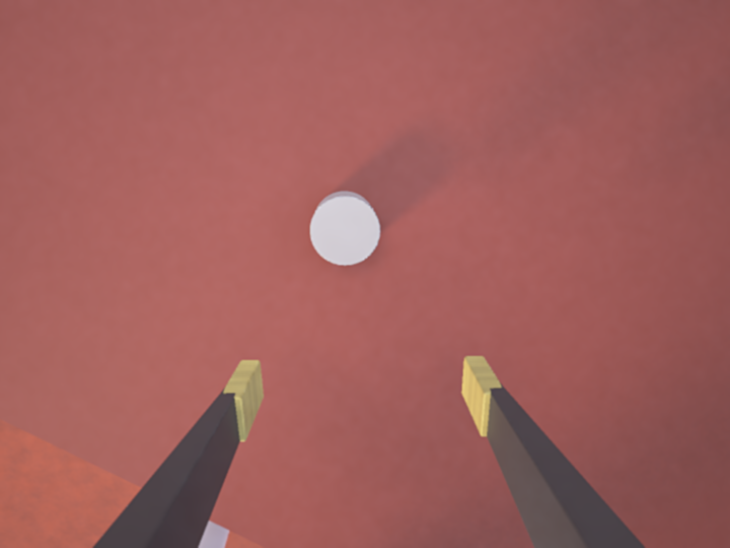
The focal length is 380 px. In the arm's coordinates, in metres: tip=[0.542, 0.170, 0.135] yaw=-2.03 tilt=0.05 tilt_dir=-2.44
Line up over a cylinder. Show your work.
Cylinder: at (345, 228)
Going straight down, the gripper lands at: (356, 310)
Gap right in the image ≈ -0.006 m
Gap up in the image ≈ 0.054 m
Image right, in the arm's axes = (cos(yaw), sin(yaw)) = (cos(-2.03), sin(-2.03)) = (-0.443, -0.896)
Image up, in the arm's axes = (-sin(yaw), cos(yaw)) = (0.896, -0.443)
Move = gap right × image right + gap up × image up = -0.006 × (-0.443, -0.896) + 0.054 × (0.896, -0.443) = (0.051, -0.019) m
Target = tip + move = (0.542, 0.170) + (0.051, -0.019) = (0.593, 0.151) m
Distance to move = √(0.051² + (-0.019)²) = 0.054 m
Lined up before the move (within 0.02 m)? 0.054 ≥ 0.02, so no
